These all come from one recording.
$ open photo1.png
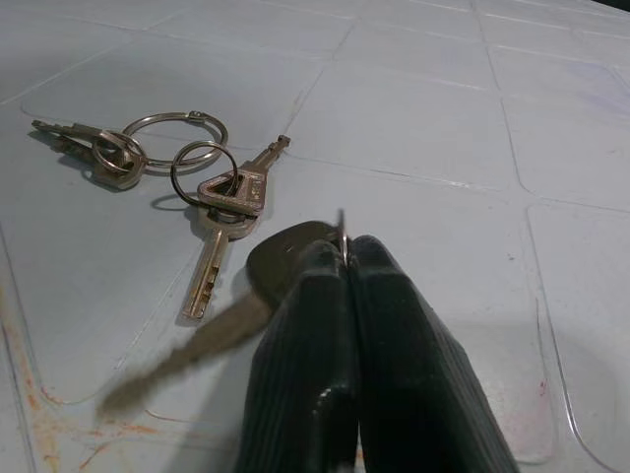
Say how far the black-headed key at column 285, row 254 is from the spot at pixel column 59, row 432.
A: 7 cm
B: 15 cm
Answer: A
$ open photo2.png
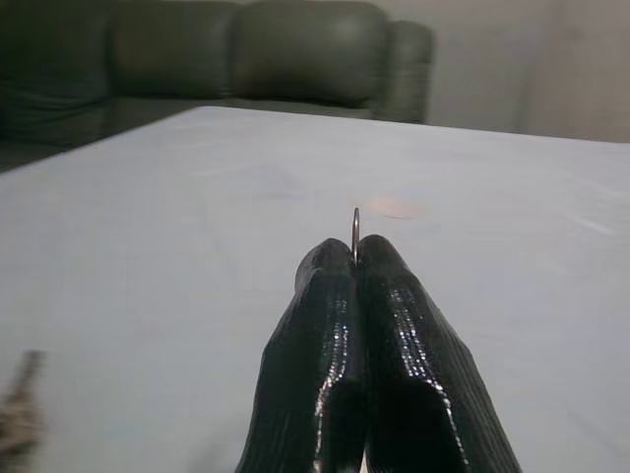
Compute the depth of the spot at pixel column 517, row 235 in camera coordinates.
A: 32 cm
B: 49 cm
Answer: A
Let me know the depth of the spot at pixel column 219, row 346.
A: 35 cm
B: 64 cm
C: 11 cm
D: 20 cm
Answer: D
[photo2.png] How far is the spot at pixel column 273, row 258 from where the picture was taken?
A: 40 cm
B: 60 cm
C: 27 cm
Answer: C
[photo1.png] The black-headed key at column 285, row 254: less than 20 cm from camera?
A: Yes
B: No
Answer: A
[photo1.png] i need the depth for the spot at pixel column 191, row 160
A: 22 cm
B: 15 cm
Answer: B
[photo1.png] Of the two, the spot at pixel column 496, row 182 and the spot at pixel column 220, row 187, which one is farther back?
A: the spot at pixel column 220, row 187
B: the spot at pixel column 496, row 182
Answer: B
